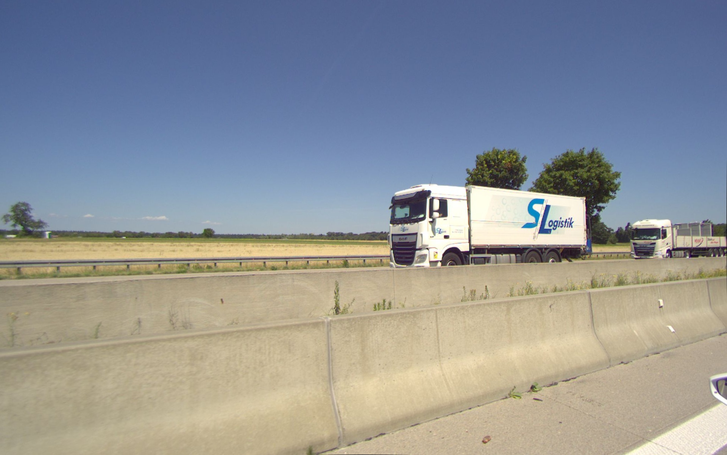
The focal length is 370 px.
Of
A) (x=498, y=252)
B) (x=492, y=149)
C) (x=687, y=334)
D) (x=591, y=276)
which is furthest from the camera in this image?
(x=492, y=149)

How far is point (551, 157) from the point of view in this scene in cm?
4236

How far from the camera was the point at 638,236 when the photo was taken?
1357 inches

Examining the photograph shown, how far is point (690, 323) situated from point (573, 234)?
13479mm

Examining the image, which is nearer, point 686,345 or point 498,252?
point 686,345

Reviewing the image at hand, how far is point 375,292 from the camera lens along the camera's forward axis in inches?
221

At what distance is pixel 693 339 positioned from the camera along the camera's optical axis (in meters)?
5.44

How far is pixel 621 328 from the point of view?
4.84 m

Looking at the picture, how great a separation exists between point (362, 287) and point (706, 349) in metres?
4.66

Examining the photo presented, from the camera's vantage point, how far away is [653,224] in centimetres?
3362

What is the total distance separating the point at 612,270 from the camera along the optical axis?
9078mm

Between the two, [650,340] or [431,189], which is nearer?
[650,340]

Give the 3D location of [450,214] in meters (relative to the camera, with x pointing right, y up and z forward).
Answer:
(3.33, 0.60, 14.75)

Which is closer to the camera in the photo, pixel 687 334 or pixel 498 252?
pixel 687 334

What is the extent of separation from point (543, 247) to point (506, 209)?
9.90 ft

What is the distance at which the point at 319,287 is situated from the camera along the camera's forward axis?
5.21m

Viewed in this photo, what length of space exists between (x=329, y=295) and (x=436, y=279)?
1979 millimetres

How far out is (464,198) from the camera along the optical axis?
47.0 feet

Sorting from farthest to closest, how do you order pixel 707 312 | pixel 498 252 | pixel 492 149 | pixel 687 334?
pixel 492 149
pixel 498 252
pixel 707 312
pixel 687 334

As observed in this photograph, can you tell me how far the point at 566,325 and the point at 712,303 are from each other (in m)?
4.26

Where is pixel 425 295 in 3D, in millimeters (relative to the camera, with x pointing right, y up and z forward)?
(960, -1033, 6097)

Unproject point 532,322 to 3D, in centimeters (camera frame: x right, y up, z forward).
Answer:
(177, -95, 399)

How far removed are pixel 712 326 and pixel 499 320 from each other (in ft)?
15.7
